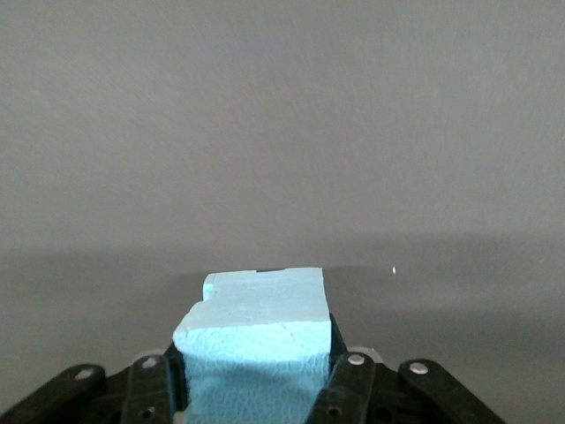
Range to the small sky-blue matte foam cube at (256, 340)? I need it in centimeters. Reply in plain English.
Answer:
Maybe 12.3 centimetres.
Range to the surface at (58, 389)? I need it in centimeters. Reply in plain English.
Answer:
Maybe 10.0 centimetres.
Range to the surface at (153, 23)? I need it in centimeters. Reply in plain English.
Answer:
Maybe 20.5 centimetres.
Range to the surface at (121, 169)? I need it in centimeters. Reply in plain English.
Answer:
Maybe 21.6 centimetres.
Range to the surface at (501, 319)? I need it in centimeters. Reply in plain English.
Answer:
Maybe 22.5 centimetres.
Range to the surface at (495, 172)? I need it in centimeters. Reply in plain English.
Answer:
Maybe 21.3 centimetres.
